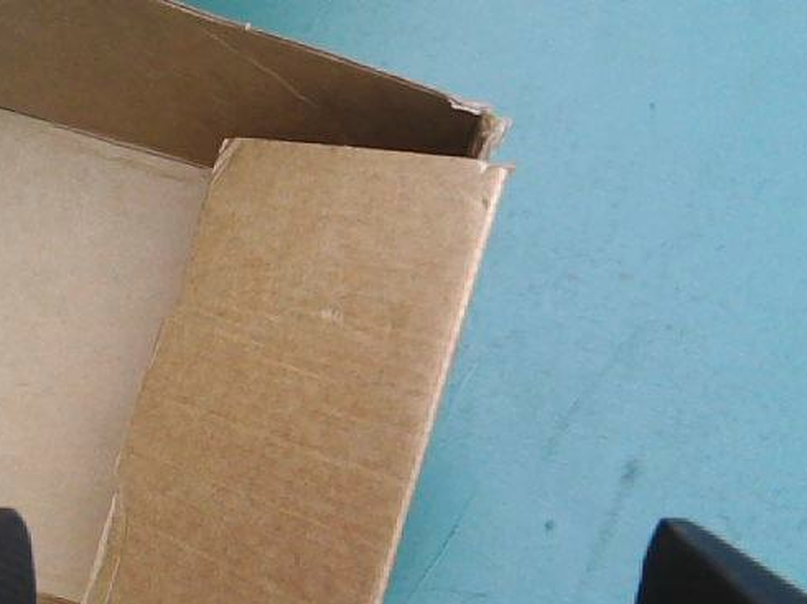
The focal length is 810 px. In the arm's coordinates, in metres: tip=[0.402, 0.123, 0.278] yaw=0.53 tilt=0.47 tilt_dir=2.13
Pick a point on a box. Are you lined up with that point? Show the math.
Box: at (142, 254)
Where the gripper would land: (336, 493)
Offset right in the image: about -0.078 m
Offset up in the image: about 0.092 m
Image right, in the arm's axes = (cos(yaw), sin(yaw)) = (cos(0.53), sin(0.53)) = (0.863, 0.506)
Image up, in the arm's axes = (-sin(yaw), cos(yaw)) = (-0.506, 0.863)
Move = offset right * image right + offset up * image up = -0.078 * (0.863, 0.506) + 0.092 * (-0.506, 0.863) = (-0.114, 0.040) m
Goal = tip + move = (0.402, 0.123) + (-0.114, 0.040) = (0.288, 0.163) m
Distance to move = sqrt((-0.114)^2 + 0.040^2) = 0.121 m
Lined up (within 0.02 m)? 0.121 >= 0.02, so no
